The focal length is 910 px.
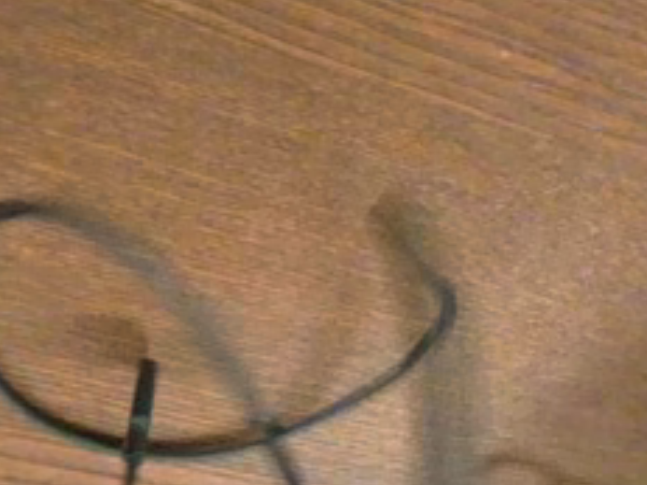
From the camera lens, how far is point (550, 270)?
31.8 cm

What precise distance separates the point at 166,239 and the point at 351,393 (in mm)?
81

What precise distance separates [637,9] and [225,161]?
0.482 feet

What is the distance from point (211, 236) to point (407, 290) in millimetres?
68

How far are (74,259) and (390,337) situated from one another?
108 mm

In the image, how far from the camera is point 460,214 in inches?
12.20

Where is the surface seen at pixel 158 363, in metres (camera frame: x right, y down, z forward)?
(-0.054, 0.039, 0.293)

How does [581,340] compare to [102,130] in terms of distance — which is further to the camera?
[581,340]

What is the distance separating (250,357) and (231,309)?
0.017 meters

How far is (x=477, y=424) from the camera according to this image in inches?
12.54

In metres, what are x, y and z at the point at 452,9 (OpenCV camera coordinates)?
(0.041, -0.075, 0.303)

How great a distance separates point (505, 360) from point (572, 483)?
5.3cm

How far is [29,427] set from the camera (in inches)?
11.29

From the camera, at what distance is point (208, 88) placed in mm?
289

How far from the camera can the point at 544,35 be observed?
0.310 metres

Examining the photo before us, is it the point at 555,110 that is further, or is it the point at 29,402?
the point at 555,110

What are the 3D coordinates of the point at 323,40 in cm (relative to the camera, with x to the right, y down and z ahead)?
(-0.1, -6.4, 29.5)

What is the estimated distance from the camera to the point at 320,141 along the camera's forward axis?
298 millimetres

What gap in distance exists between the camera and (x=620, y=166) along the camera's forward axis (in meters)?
0.320

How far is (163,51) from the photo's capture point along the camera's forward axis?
0.934 ft

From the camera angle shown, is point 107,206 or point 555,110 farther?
point 555,110
